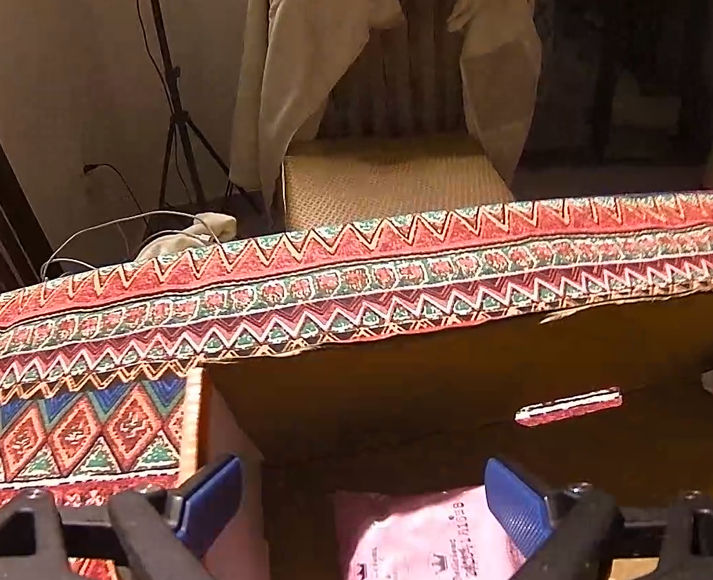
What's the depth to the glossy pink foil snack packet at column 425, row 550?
16.6 cm
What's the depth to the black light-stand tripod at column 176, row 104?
133.2 cm
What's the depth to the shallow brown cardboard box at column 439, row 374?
20.3 cm
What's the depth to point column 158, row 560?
6.8 cm
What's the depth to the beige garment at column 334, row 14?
82.0 cm
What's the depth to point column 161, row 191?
147.9 cm
